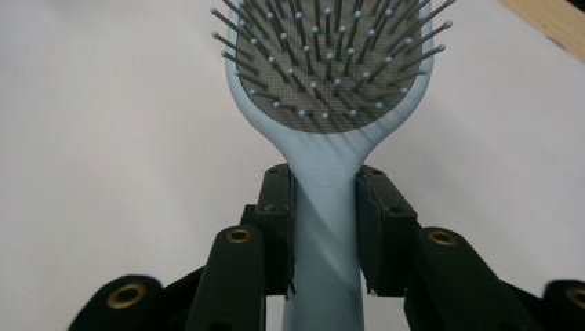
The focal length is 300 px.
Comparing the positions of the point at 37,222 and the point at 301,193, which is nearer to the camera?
the point at 301,193

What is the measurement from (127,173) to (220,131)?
7.7 centimetres

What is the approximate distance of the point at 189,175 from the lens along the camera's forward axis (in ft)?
0.755

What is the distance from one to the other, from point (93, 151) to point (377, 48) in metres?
0.235

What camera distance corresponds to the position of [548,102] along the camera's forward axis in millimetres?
263

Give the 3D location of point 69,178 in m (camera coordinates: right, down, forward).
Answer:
(-0.170, 0.010, 0.227)

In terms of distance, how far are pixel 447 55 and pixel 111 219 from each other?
31.8 cm

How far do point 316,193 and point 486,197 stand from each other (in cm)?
19.6

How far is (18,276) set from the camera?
0.201 m

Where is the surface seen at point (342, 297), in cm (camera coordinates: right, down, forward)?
(1.4, 3.7, 8.3)

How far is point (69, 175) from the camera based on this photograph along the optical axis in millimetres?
228

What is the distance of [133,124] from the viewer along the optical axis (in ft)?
0.805

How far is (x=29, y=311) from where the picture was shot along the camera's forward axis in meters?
0.193

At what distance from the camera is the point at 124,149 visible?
23.7 cm

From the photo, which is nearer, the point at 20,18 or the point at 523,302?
the point at 523,302

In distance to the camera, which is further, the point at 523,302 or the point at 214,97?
the point at 214,97

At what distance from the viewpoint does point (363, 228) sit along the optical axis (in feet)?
0.279

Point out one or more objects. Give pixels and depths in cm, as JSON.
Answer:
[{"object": "blue hairbrush", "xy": [324, 104], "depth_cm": 9.5}]
